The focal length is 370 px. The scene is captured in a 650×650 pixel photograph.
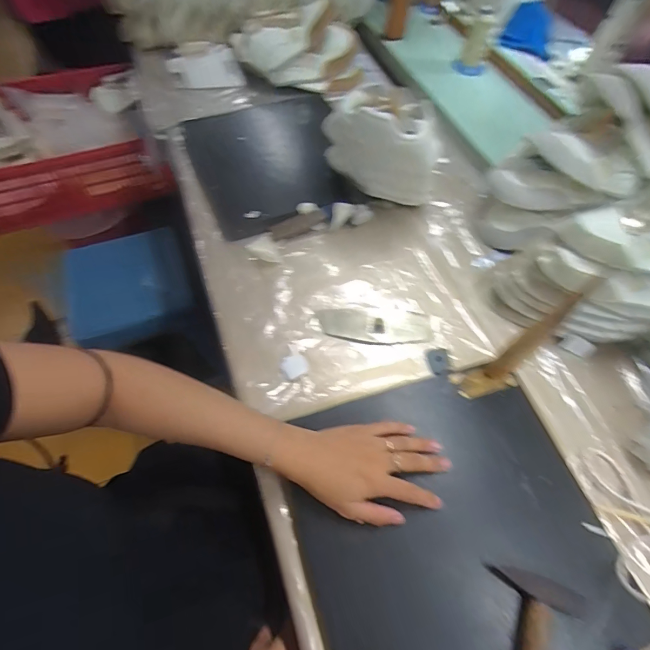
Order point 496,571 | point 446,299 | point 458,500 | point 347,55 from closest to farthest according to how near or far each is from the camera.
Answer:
1. point 496,571
2. point 458,500
3. point 446,299
4. point 347,55

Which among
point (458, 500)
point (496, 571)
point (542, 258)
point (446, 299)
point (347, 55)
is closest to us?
point (496, 571)

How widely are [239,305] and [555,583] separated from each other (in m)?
0.481

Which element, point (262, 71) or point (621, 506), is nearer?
point (621, 506)

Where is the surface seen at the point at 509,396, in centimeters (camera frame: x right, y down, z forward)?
(22.8, 8.9, 45.6)

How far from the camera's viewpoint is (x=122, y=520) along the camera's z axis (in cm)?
36.7

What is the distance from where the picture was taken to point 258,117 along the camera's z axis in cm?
72.2

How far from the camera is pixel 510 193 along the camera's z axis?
57.7 cm

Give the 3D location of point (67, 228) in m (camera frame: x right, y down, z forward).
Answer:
(-0.773, -0.289, 1.127)

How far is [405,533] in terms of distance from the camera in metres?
0.379

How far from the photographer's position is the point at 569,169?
1.751 feet

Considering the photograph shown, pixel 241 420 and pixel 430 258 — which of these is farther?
pixel 430 258

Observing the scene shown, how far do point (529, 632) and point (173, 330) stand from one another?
0.804 meters

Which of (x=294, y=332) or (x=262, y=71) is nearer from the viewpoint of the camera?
(x=294, y=332)

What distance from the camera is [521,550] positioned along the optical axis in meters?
0.374

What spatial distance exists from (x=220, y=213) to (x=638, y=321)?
60.8 centimetres

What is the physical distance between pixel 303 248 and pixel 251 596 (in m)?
0.461

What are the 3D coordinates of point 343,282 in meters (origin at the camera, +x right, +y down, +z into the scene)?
(0.029, -0.064, 0.567)

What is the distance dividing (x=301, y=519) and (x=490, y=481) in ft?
0.699

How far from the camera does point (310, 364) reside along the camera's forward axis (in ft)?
1.610

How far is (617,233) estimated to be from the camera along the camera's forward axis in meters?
0.433

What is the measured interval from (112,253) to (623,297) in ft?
3.471

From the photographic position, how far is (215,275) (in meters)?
0.568
